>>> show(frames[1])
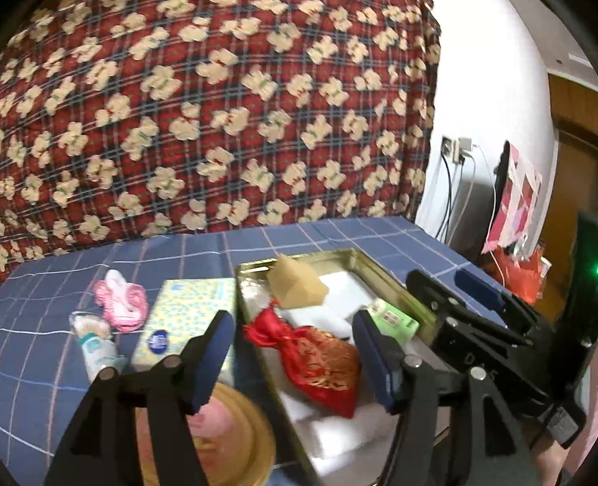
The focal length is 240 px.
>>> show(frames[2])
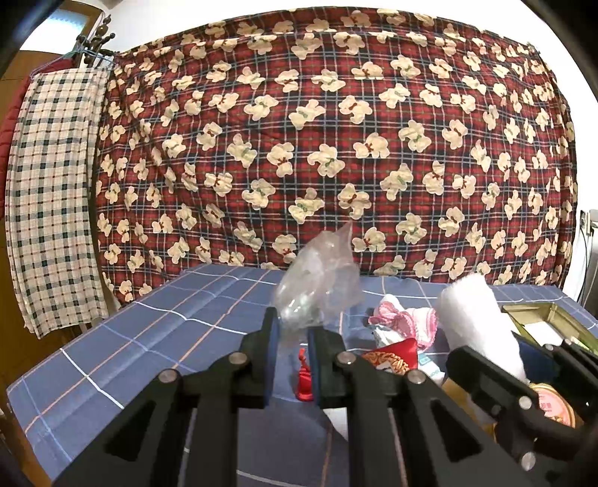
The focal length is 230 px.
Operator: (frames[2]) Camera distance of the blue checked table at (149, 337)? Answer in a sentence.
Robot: In camera coordinates, the blue checked table at (149, 337) has a depth of 10.1 inches.
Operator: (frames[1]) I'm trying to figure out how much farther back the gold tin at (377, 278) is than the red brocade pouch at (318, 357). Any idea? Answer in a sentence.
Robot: Depth-wise, the gold tin at (377, 278) exceeds the red brocade pouch at (318, 357) by 6.3 inches.
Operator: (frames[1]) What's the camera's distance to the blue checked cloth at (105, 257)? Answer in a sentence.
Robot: The blue checked cloth at (105, 257) appears at a camera distance of 14.4 inches.
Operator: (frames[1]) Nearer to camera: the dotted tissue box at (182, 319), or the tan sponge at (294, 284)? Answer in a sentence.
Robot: From the camera's viewpoint, the closer of the dotted tissue box at (182, 319) and the tan sponge at (294, 284) is the dotted tissue box.
